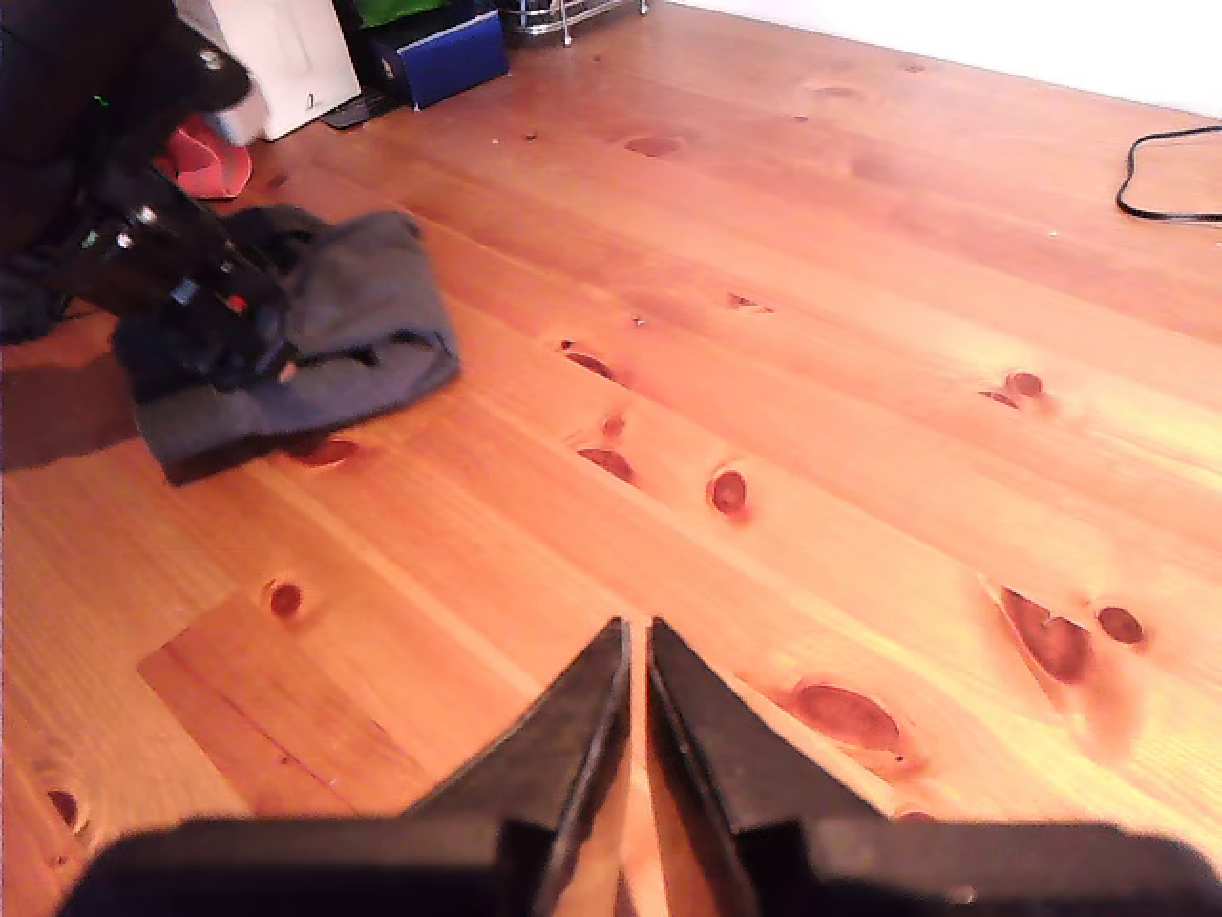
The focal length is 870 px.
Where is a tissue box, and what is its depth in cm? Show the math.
Position in the image: (443, 52)
Edge pixels: (383, 73), (500, 34)
Apparent size = sqrt((500 - 383)^2 + (73 - 34)^2) = 123 px
Actual size ≈ 9.8 cm
Depth = focal length * actual size / apparent size = 870 * 9.8 / 123 = 69.3 cm
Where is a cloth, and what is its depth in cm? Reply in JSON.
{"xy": [371, 333], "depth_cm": 42.5}
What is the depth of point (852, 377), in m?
0.42
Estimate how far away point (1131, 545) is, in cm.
33.7
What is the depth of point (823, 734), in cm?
29.5
